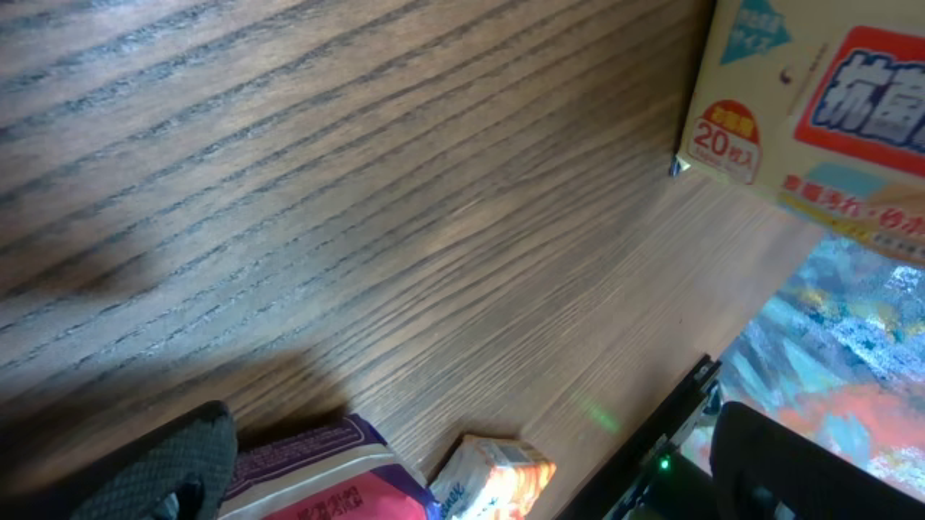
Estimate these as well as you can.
Report the packet at x=496, y=474's offset above or below the gripper's aim line in the end effector's frame. Report lengths in m. down 0.114
How far do the fingertips need to slide left or right to match up with the packet at x=496, y=474, in m? right 0.016
How deep is the packet at x=496, y=474 relative to the fingertips, in the gripper's pointing direction, in m? 0.082
